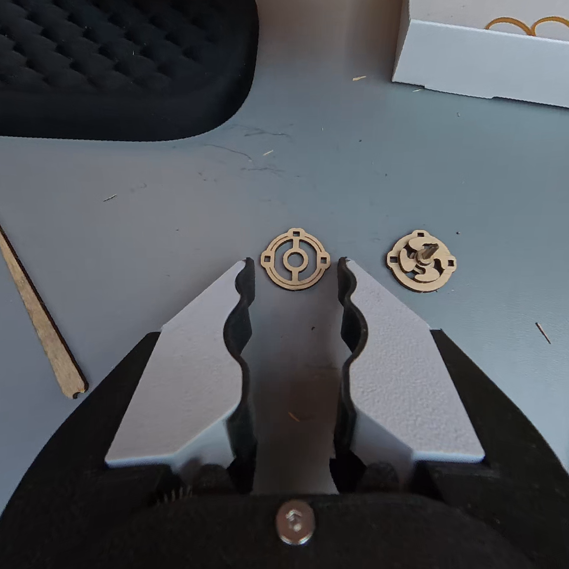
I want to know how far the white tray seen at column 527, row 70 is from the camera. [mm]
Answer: Roughly 163 millimetres from the viewpoint.
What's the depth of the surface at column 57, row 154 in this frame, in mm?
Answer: Depth: 179 millimetres.
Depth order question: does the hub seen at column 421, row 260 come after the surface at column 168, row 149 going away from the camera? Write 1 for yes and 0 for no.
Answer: 0
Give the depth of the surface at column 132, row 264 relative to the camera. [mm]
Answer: Approximately 160 millimetres.
